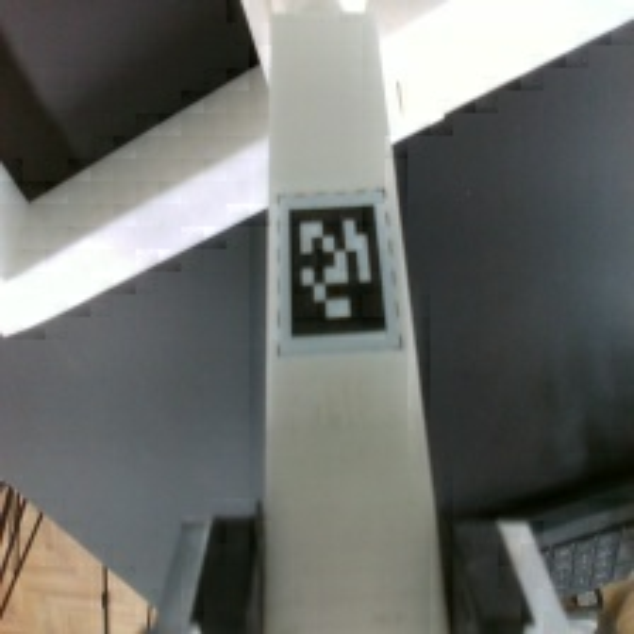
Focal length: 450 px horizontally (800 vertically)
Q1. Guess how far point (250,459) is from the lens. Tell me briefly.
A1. It's about 361 mm away.

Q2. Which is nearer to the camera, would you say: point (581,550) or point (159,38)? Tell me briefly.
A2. It looks like point (159,38) is nearer.

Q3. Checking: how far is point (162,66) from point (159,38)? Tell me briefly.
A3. Around 8 mm.

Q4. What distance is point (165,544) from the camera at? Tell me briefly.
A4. Around 430 mm.

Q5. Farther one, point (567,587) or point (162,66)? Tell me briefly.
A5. Point (567,587) is farther.

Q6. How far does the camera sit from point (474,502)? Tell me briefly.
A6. Estimated at 411 mm.

